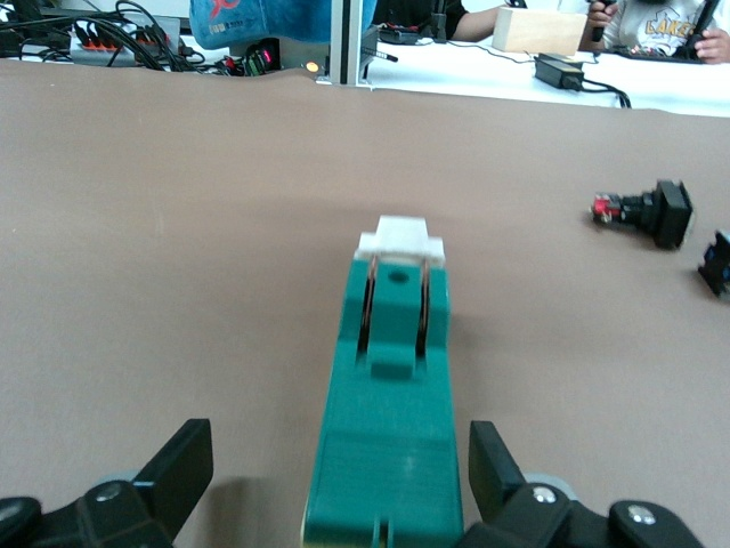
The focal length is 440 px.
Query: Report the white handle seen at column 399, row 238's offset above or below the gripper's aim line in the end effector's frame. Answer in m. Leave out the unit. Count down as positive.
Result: -0.077
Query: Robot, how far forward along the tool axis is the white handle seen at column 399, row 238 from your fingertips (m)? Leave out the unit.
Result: 0.042
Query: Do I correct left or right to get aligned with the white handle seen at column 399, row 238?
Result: right
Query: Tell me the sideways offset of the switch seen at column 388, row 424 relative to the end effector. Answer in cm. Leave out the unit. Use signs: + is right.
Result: +1.7
